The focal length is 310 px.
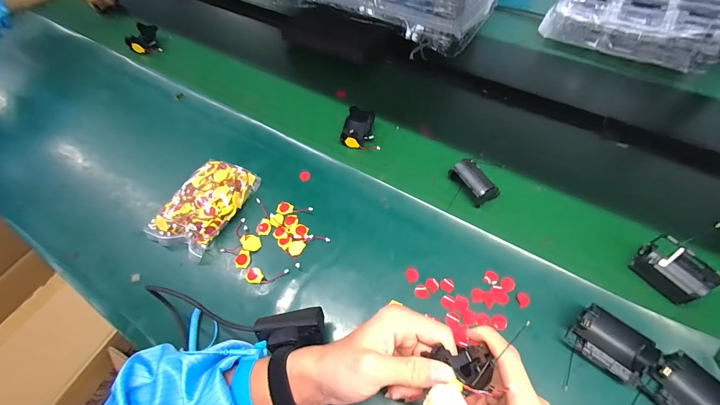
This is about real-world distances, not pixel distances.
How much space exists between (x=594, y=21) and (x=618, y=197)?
0.357 meters

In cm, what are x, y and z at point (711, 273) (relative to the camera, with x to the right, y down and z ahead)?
(40.1, 8.2, 35.5)

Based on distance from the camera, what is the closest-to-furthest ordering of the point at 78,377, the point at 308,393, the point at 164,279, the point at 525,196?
the point at 308,393, the point at 164,279, the point at 525,196, the point at 78,377

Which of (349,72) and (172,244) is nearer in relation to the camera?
(172,244)

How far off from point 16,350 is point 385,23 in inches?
34.78

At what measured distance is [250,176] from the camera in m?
0.475

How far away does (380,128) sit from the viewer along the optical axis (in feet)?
1.736

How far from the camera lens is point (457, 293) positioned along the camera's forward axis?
1.266ft

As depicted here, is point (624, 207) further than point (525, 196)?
Yes

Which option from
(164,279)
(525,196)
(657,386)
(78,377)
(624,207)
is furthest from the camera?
(624,207)

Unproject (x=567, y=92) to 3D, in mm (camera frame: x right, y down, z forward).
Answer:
(474, -252, 711)

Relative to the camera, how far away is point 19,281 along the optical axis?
606 mm

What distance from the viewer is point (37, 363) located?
19.89 inches

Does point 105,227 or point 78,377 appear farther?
point 78,377

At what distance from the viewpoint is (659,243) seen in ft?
1.264

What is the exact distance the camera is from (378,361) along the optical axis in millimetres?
240

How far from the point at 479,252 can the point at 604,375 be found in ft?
0.574

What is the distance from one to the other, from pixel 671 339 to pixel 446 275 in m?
0.238

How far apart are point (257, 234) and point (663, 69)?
0.866 meters

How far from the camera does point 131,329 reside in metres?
0.392

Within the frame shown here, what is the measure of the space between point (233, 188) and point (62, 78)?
63.0cm

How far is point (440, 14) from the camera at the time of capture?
612mm

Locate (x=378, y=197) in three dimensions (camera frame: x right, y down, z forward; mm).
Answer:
(28, -7, 462)
